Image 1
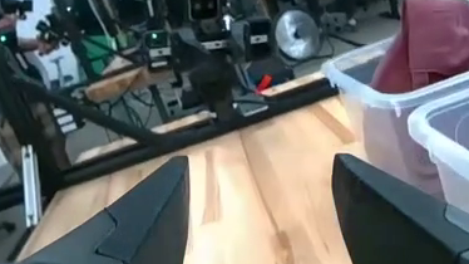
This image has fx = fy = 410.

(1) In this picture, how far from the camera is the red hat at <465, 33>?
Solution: 45.1 centimetres
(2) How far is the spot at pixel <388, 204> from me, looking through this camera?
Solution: 7.8 centimetres
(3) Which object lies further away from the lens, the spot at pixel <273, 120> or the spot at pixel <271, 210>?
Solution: The spot at pixel <273, 120>
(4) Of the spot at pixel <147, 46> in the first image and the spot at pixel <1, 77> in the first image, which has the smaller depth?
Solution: The spot at pixel <147, 46> in the first image
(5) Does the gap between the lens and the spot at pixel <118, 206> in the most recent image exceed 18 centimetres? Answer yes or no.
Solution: No
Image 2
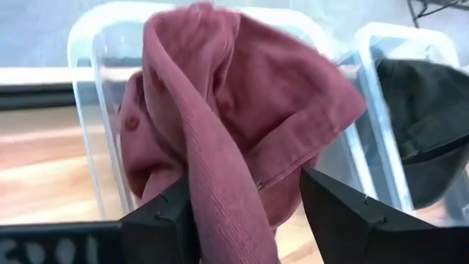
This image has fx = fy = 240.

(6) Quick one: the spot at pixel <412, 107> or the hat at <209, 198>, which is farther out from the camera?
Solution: The spot at pixel <412, 107>
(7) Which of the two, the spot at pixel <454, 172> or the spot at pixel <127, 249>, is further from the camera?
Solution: The spot at pixel <454, 172>
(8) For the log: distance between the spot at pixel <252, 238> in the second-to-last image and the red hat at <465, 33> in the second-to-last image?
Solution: 33.5 centimetres
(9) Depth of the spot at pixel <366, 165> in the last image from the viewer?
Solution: 20.7 centimetres
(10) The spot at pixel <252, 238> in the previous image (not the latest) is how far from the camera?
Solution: 48.1 centimetres
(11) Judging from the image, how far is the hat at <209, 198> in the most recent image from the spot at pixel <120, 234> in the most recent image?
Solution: 3.5 centimetres
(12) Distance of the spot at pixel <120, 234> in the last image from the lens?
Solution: 3.5 centimetres
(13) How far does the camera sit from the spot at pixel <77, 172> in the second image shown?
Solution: 24.4 centimetres
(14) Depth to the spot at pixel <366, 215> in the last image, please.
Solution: 6.4 centimetres
